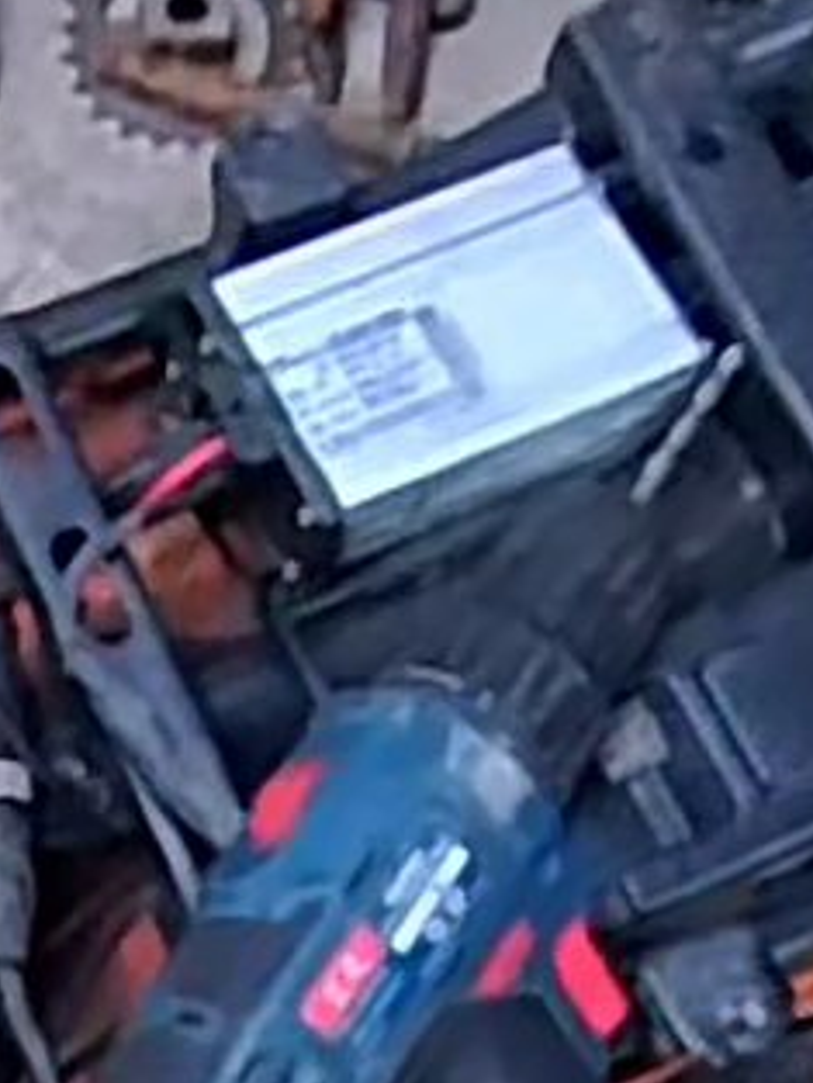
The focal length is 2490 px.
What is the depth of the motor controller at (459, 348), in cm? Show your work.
Edge pixels: (281, 417), (650, 263)
Real size ~ 9.3 cm
Size in the image = sqrt((650 - 281)**2 + (417 - 263)**2) = 400 px
Depth = focal length * real size / size in the image = 2490 * 9.3 / 400 = 57.9 cm
